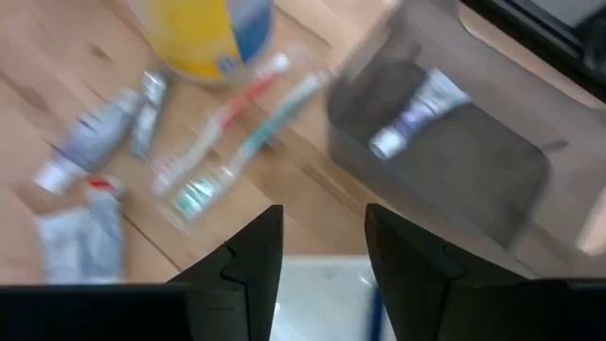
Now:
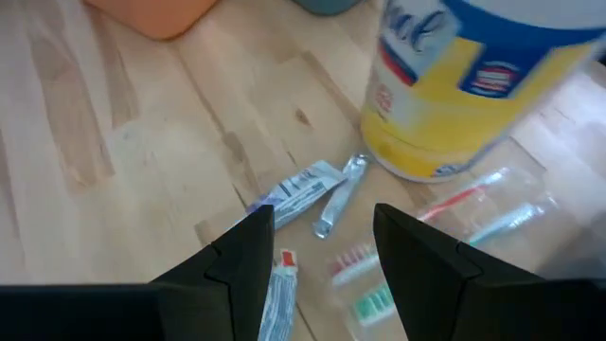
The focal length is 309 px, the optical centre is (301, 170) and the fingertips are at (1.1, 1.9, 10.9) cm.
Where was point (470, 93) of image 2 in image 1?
out of view
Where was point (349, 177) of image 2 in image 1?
[151, 97]
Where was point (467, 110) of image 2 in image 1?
out of view
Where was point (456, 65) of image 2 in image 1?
out of view
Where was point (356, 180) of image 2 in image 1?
[159, 98]
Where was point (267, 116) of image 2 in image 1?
[62, 61]
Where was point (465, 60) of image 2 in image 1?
out of view
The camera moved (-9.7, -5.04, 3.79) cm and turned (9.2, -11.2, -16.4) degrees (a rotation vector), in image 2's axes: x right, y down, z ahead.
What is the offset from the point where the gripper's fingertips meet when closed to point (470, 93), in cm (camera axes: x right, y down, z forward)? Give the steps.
Same point in image 1: out of view, so can't triangulate
Estimated depth ≈ 14.5 cm
Right of the camera = (x - centre x) × depth / focal length = (470 - 301) × 14.5 / 309 = 7.9 cm
Down from the camera = (y - centre y) × depth / focal length = (93 - 170) × 14.5 / 309 = -3.6 cm
From the fingertips = (right, down, depth) - fingertips = (7.9, -3.6, 14.5) - (1.1, 1.9, 10.9) = (6.8, -5.5, 3.6) cm
Would closing now pinch that exact spot? no
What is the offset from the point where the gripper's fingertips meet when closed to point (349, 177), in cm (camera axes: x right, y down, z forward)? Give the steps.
Same point in image 1: (151, 97)
Lens distortion: small
Without the rotation = (151, 97) rotated by (-9.2, 11.2, 16.4) degrees = (240, 123)
Disparity in x = 240 - 349 = -109 px
Pixels from centre = 240 - 301 = -61 px
Depth = (focal length × move right - pixels from centre × move ahead) / disparity = (309 × (-9.7) - (-61) × 3.79) / (-109) = (-2997.3 - (-231.19)) / (-109) = -2766.11 / (-109) = 25.4 cm
Right of the camera = (x - centre x) × depth / focal length = (349 - 301) × 25.4 / 309 = 3.9 cm
Down from the camera = (y - centre y) × depth / focal length = (177 - 170) × 25.4 / 309 = 0.6 cm
From the fingertips = (right, down, depth) - fingertips = (3.9, 0.6, 25.4) - (1.1, 1.9, 10.9) = (2.8, -1.3, 14.5) cm
Would closing now pinch that exact spot? no
